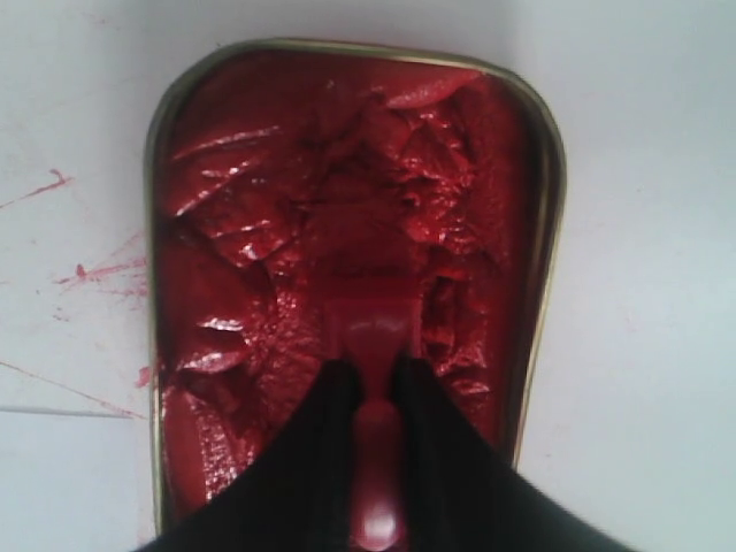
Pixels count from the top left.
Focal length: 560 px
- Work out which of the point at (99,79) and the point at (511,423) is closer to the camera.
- The point at (99,79)
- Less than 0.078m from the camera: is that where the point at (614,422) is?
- No
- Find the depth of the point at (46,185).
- 0.129m
